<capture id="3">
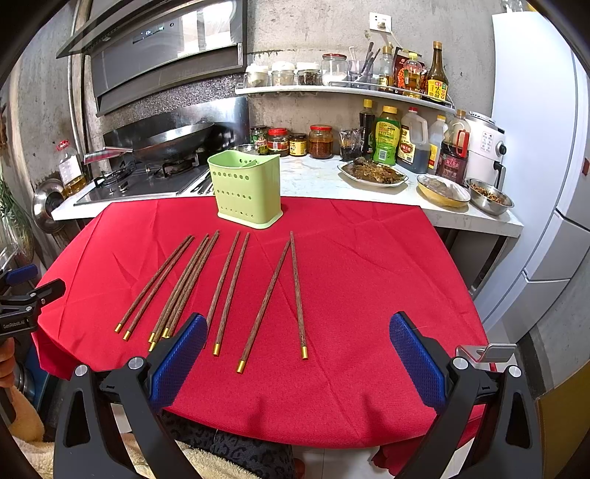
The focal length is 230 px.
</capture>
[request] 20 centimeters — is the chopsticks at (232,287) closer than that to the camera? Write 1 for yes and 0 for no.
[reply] 0
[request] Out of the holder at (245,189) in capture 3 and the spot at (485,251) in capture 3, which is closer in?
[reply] The holder at (245,189) in capture 3 is the nearer one.
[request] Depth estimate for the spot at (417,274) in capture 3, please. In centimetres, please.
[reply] The spot at (417,274) in capture 3 sits about 35 centimeters away.
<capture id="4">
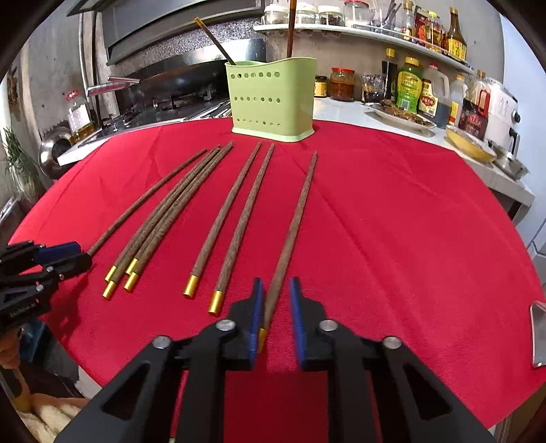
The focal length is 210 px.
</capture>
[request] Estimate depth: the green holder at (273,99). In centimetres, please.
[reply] Somewhere near 27 centimeters.
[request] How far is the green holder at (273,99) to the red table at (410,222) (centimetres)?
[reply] Estimated: 25 centimeters.
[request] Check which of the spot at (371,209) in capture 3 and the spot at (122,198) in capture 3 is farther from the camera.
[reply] The more distant is the spot at (122,198) in capture 3.
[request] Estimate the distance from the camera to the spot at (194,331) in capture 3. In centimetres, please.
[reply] I'd estimate 10 centimeters.
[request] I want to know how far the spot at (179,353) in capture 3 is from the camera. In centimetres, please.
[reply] 8 centimeters, roughly.
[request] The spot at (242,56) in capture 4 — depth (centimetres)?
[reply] 62 centimeters or so.
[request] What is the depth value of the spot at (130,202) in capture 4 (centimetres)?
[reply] That's 21 centimeters.
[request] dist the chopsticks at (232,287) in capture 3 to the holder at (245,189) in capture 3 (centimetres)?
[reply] Around 19 centimeters, point to point.
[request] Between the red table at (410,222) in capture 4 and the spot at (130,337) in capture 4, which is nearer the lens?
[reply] It's the spot at (130,337) in capture 4.
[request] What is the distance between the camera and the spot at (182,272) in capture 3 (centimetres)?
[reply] Somewhere near 36 centimeters.
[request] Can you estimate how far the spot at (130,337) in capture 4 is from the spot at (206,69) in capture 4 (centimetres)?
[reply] 71 centimeters
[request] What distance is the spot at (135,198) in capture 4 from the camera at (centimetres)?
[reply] Roughly 22 centimeters from the viewpoint.
